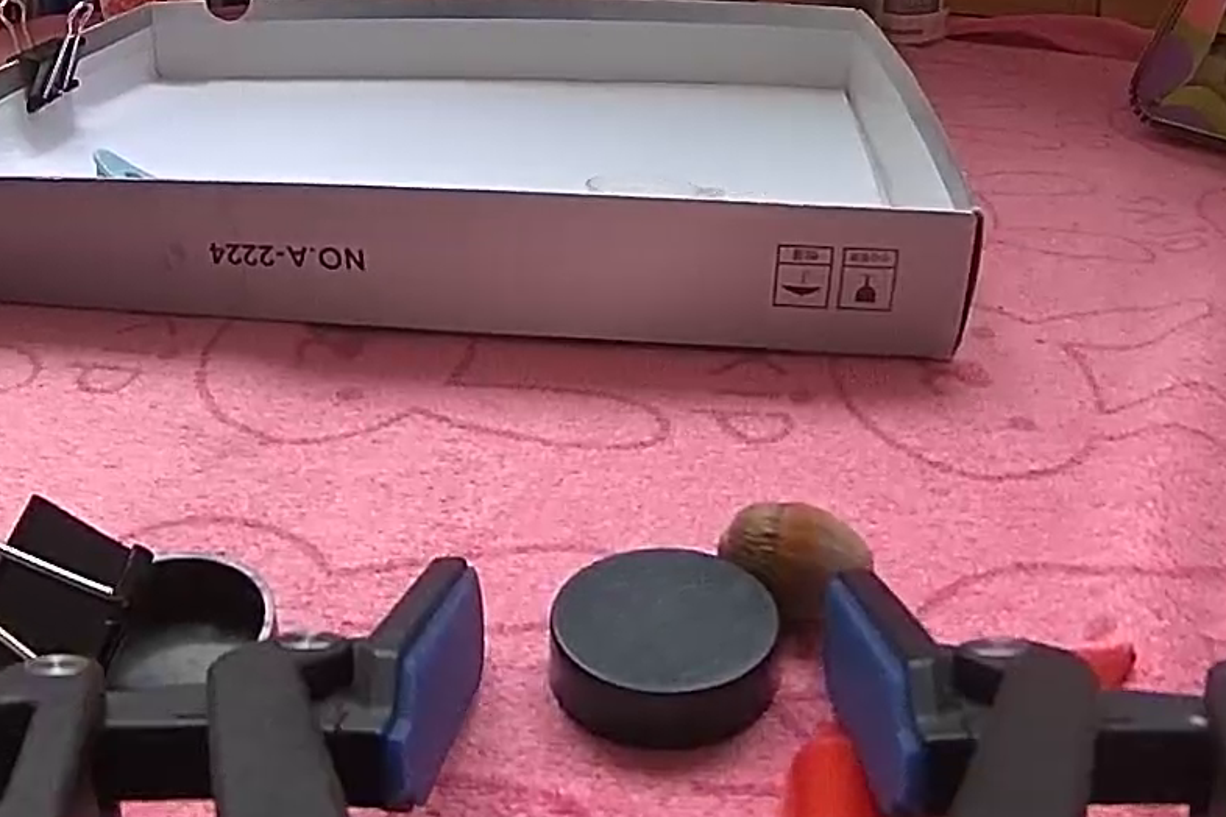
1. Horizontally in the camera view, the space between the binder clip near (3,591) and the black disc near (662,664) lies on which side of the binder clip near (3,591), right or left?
right
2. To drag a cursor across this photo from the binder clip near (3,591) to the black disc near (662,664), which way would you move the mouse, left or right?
right
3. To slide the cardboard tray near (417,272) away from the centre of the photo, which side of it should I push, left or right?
right
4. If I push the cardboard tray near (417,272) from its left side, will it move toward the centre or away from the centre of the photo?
toward the centre
